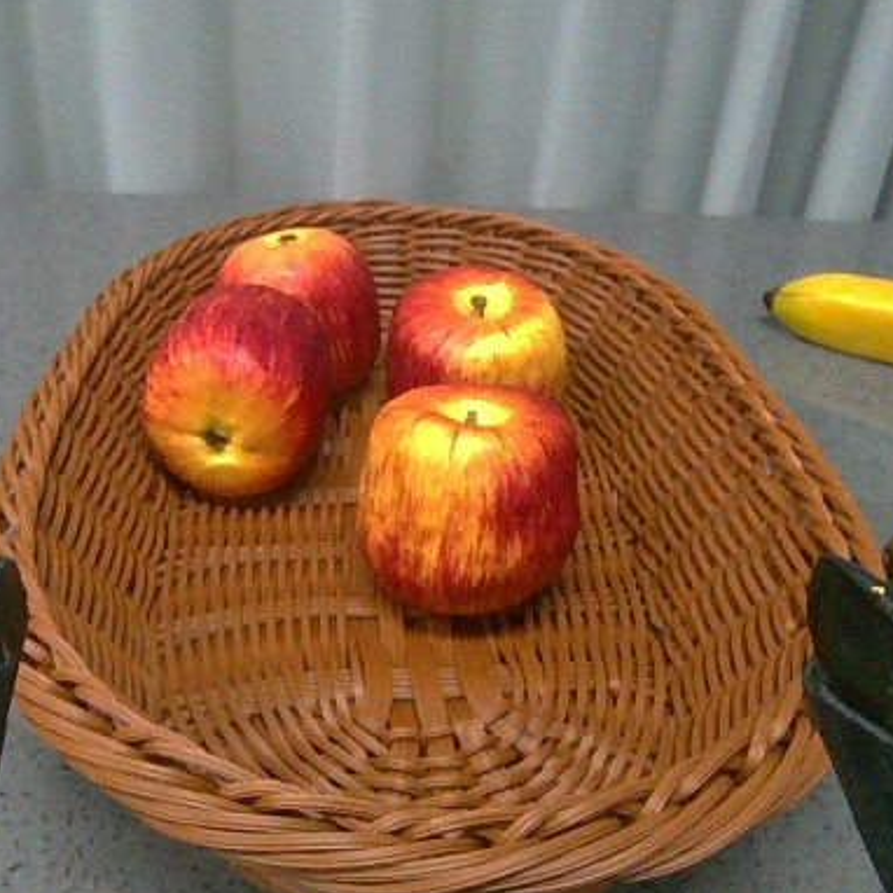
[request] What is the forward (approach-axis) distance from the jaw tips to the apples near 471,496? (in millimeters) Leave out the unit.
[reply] 128
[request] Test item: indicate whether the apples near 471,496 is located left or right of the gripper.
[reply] right
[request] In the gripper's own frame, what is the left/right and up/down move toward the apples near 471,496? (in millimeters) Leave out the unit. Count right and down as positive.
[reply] [33, 87]
